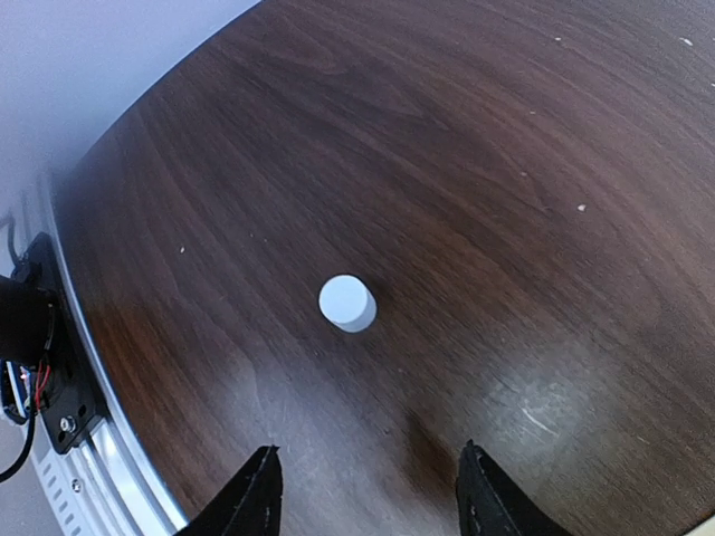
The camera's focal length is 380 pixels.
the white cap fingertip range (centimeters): 9.2
